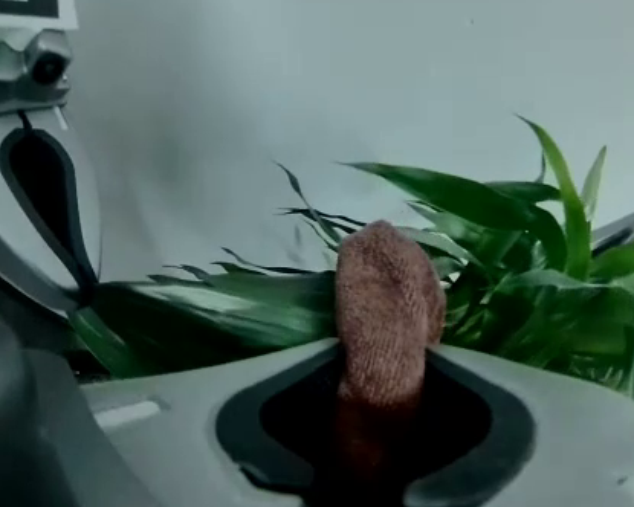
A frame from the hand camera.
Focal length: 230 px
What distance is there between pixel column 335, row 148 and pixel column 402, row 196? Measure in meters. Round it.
Around 0.13 m.
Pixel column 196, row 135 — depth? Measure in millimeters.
Around 241 mm.
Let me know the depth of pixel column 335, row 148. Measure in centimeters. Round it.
Looks like 26 cm.
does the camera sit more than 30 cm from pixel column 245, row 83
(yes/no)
No.
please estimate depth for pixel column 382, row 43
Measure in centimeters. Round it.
Maybe 16 cm.
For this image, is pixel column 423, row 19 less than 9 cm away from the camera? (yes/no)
No.
